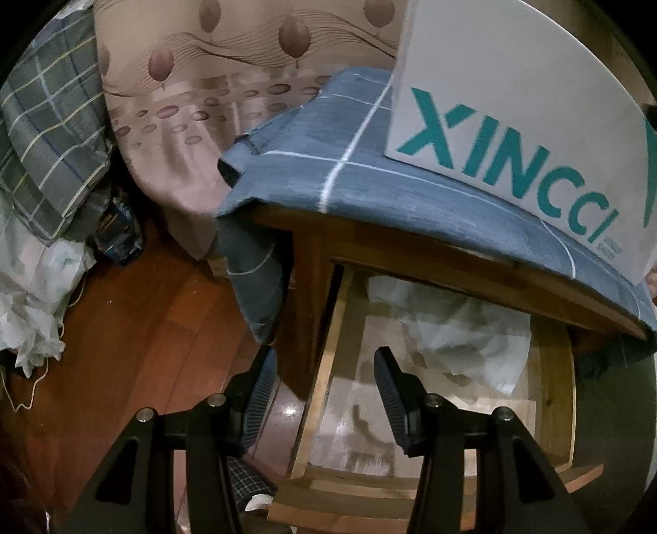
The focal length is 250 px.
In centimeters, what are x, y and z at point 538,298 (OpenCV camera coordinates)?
(17.9, 1.3, 15.4)

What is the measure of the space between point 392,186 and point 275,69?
40.6 cm

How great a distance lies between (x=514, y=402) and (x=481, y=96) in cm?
36.7

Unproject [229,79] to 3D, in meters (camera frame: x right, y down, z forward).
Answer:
(-0.161, -0.344, 0.301)

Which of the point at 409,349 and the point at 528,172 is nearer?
the point at 528,172

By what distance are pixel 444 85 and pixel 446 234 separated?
2.78 inches

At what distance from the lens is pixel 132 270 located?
0.619 metres

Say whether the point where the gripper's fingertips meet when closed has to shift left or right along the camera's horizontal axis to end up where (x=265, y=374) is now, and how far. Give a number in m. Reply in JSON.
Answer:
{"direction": "left", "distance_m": 0.024}

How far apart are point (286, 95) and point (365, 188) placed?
41.2 centimetres

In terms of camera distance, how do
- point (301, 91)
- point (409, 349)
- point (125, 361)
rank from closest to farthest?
1. point (409, 349)
2. point (301, 91)
3. point (125, 361)

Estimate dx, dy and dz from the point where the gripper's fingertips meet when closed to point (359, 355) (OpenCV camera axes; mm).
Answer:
(41, 50, 154)

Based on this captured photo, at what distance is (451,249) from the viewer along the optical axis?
10.8cm

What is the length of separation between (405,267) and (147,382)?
1.989ft

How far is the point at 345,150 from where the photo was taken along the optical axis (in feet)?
0.388

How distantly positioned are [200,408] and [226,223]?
8.6 cm

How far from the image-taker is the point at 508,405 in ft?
0.818

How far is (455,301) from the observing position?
0.297m

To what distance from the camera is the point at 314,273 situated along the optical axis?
8.09 inches

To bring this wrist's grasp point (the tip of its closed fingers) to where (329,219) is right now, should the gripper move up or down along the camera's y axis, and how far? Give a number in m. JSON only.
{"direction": "up", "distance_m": 0.064}

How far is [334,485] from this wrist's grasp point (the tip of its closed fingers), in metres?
0.131

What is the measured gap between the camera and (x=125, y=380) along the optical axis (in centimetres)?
44.6

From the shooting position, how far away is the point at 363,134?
0.134 meters

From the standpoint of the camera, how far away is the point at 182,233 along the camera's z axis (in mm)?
557

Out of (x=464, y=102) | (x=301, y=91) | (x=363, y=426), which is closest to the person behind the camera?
(x=464, y=102)

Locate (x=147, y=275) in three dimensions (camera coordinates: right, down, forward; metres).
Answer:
(-0.525, -0.021, 0.616)

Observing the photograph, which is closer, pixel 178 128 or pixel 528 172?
pixel 528 172
